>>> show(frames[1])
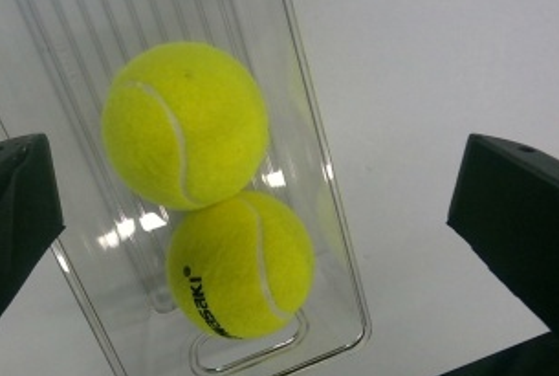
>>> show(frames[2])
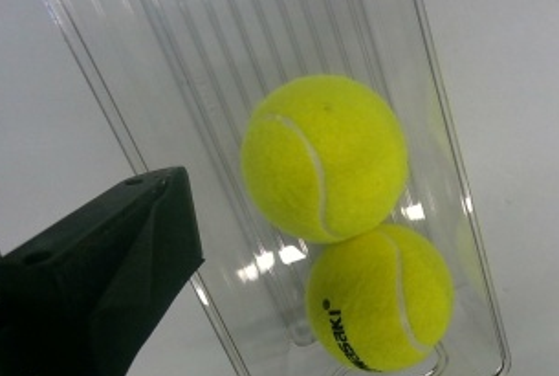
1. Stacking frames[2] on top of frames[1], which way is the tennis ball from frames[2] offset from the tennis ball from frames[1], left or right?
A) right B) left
A) right
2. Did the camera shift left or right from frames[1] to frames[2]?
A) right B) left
B) left
